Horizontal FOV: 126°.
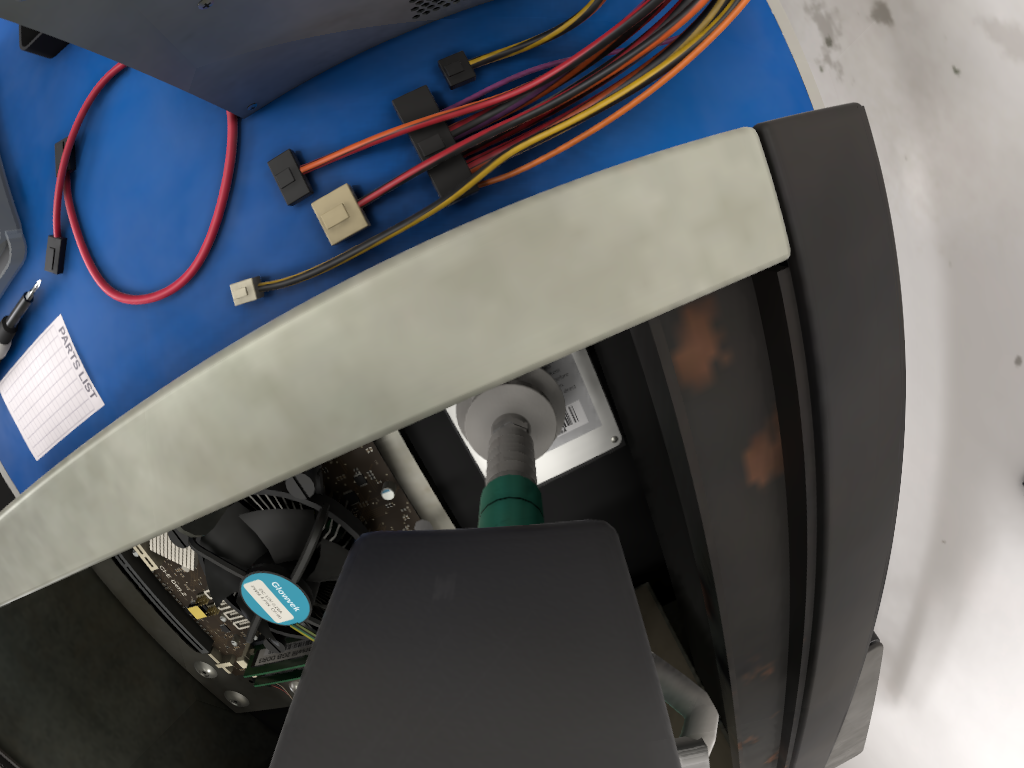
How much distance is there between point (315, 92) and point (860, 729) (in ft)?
2.562

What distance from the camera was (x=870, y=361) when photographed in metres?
0.038

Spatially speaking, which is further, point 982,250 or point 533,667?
point 982,250

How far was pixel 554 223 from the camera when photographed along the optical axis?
3.1cm

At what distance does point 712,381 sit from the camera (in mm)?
44

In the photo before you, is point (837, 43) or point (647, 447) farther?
point (837, 43)

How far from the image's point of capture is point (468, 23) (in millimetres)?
164

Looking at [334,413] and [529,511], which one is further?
[529,511]

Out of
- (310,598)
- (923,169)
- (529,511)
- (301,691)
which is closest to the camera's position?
(301,691)

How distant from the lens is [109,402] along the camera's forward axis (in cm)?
19.4

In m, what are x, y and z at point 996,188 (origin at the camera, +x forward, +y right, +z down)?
(0.167, 0.317, -0.128)

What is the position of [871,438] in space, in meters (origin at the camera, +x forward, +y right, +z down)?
(0.041, 0.040, 0.006)

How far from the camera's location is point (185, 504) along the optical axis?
3.5 centimetres

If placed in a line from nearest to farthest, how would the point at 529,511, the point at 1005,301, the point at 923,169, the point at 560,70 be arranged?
the point at 529,511 < the point at 560,70 < the point at 1005,301 < the point at 923,169

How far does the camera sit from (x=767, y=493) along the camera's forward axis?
50mm

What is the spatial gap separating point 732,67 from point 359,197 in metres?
0.195

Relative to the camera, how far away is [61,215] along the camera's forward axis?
0.157m

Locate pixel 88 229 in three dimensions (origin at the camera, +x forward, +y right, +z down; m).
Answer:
(0.164, -0.222, -0.081)

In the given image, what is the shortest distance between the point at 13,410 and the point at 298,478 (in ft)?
0.826

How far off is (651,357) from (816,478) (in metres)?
0.025

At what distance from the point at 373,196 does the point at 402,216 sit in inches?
0.65

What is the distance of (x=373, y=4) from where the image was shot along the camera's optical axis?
0.126 metres

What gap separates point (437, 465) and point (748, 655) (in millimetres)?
181
